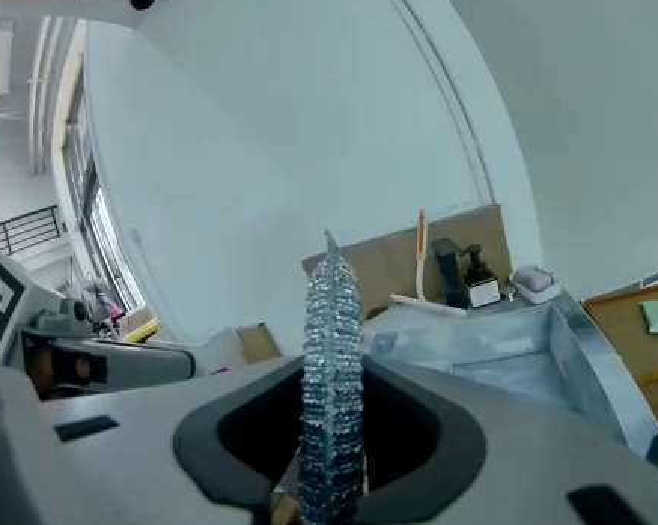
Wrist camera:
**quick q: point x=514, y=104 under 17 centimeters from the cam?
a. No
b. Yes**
a

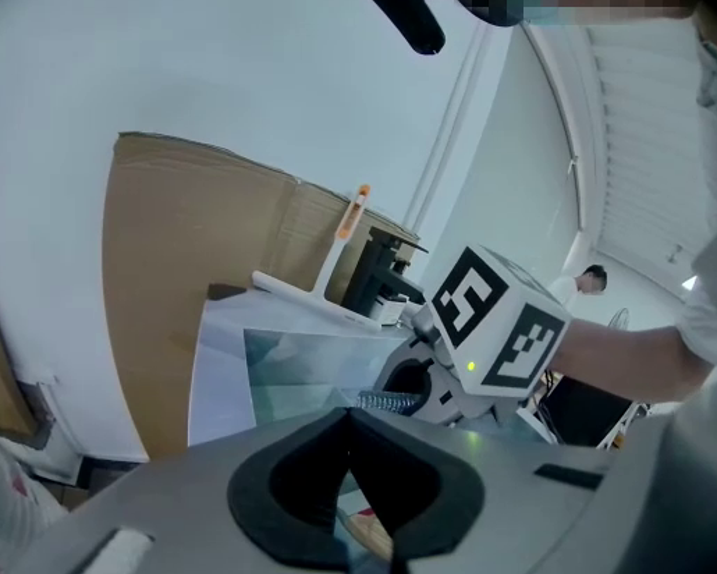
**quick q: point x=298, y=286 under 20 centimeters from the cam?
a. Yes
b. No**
b

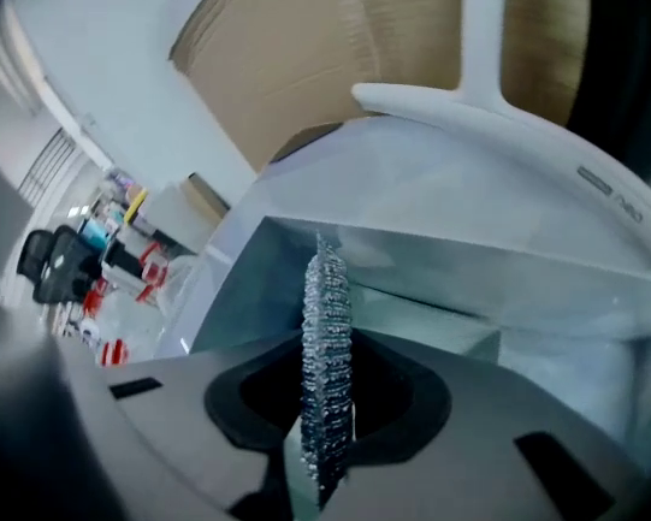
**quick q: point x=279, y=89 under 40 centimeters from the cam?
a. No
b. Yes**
b

